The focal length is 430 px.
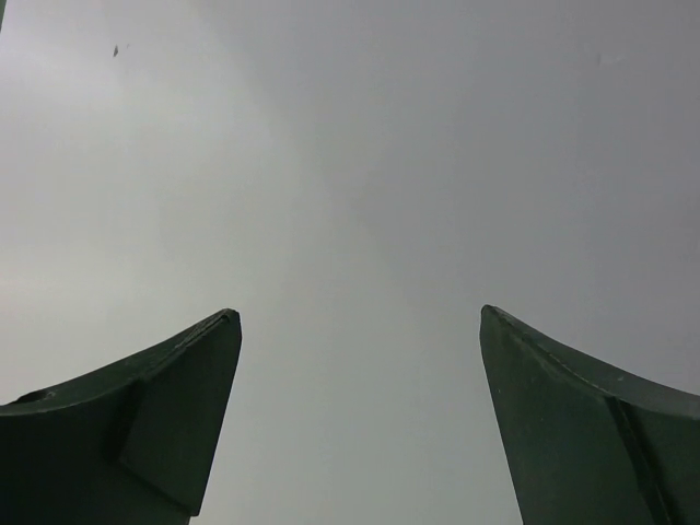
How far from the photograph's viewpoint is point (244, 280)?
1.380 feet

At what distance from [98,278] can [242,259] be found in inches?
6.62

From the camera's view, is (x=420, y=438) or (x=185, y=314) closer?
(x=420, y=438)

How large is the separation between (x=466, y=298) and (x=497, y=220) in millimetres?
71

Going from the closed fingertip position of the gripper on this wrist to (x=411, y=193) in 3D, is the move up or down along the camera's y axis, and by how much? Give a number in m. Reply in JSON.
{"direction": "up", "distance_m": 0.083}

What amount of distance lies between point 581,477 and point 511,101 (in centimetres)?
35.0

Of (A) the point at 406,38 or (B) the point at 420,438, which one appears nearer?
(B) the point at 420,438

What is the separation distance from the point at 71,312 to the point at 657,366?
556mm

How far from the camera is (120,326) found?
0.44m

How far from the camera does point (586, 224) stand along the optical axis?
0.34 meters

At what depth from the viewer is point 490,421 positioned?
350 millimetres

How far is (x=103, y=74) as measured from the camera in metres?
0.48

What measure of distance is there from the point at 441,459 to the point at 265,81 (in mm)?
391

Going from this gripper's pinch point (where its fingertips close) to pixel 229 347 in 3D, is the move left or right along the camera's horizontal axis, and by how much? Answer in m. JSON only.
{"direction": "left", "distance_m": 0.042}

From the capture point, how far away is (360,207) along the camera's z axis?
0.41 metres

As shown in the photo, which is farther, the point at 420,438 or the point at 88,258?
the point at 88,258

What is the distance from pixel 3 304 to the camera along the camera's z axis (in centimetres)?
50.0

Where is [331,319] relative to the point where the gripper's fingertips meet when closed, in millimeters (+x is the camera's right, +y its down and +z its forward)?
(-23, 35, 256)

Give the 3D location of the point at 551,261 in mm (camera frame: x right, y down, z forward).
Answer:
(158, -1, 344)

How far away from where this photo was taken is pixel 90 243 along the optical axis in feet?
1.52

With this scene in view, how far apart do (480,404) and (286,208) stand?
0.25 m

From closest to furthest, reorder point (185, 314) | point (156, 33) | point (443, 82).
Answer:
point (443, 82), point (185, 314), point (156, 33)

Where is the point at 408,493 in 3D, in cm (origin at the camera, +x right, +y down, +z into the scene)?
(4.6, 20.0, 36.7)

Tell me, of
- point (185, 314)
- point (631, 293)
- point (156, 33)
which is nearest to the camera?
point (631, 293)

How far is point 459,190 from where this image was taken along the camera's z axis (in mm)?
375

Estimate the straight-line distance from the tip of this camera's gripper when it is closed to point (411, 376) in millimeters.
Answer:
245

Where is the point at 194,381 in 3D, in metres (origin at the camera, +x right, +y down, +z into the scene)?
(-0.041, 0.030, 0.108)
